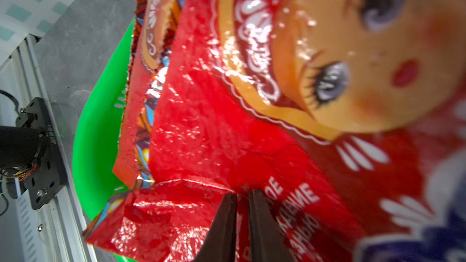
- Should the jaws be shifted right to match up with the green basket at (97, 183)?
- No
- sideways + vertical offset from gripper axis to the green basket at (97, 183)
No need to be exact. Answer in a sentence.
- You'd move 13 centimeters to the left and 3 centimeters down.
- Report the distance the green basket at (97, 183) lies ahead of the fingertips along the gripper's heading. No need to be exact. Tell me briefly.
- 4 centimeters more.
